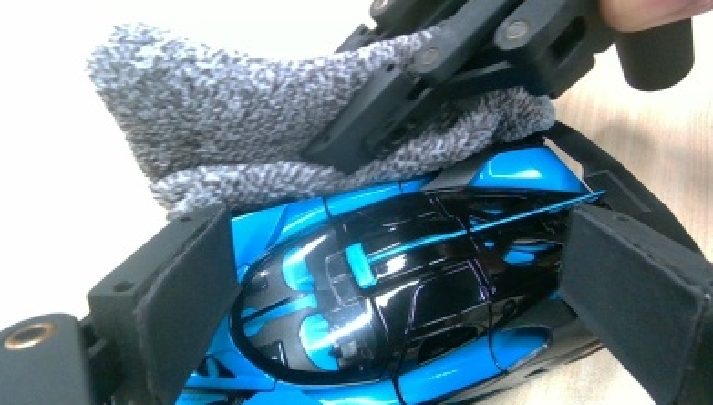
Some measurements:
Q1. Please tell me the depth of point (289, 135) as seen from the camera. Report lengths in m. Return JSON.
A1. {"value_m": 0.114}

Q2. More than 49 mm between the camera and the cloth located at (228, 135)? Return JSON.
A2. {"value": true}

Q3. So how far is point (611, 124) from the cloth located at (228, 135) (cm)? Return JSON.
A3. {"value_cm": 17.6}

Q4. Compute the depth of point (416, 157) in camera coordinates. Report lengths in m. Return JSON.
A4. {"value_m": 0.120}

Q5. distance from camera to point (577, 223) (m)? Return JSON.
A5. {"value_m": 0.078}

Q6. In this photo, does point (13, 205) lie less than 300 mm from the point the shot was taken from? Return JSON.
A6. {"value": true}

